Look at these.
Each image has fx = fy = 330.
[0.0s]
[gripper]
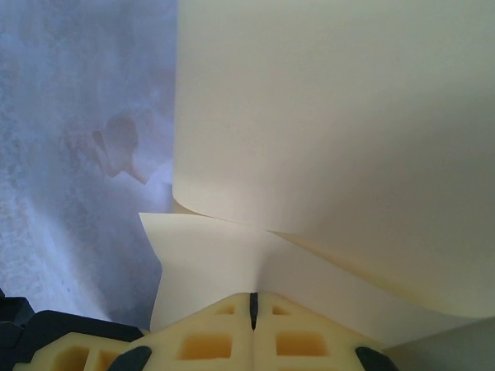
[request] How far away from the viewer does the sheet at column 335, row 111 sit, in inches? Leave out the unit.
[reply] 2.8
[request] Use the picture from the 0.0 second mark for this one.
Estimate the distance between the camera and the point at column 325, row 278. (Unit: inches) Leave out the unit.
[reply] 3.1
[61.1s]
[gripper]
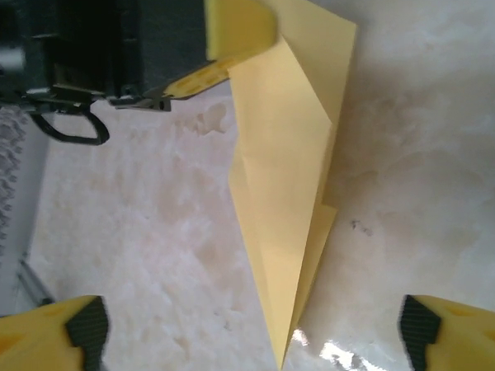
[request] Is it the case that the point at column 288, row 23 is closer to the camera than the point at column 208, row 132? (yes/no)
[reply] yes
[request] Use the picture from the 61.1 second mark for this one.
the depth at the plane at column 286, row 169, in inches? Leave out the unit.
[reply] 6.3
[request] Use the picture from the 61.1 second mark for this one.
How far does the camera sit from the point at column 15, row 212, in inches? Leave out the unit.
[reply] 26.1
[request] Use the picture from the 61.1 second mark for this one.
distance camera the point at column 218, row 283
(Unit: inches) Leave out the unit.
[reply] 9.8
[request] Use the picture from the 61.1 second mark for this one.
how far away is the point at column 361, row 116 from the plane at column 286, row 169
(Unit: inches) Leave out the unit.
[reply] 2.4
